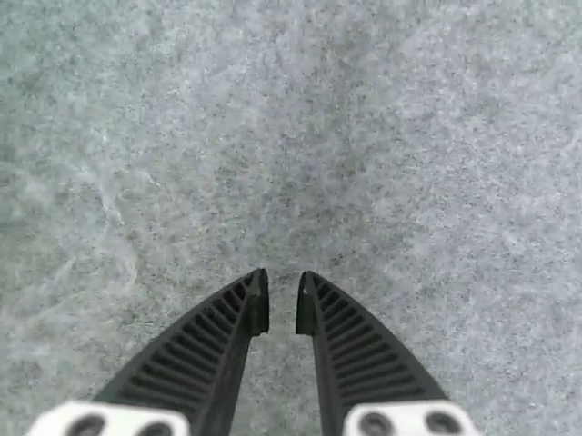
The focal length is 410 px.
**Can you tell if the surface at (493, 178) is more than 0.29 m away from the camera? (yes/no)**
No.

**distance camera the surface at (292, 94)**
About 19.2 cm.

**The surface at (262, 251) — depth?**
About 17.9 cm.

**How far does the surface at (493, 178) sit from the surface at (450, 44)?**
About 6.8 cm.

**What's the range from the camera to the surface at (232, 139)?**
About 18.7 cm.

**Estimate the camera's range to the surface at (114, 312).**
About 17.2 cm.

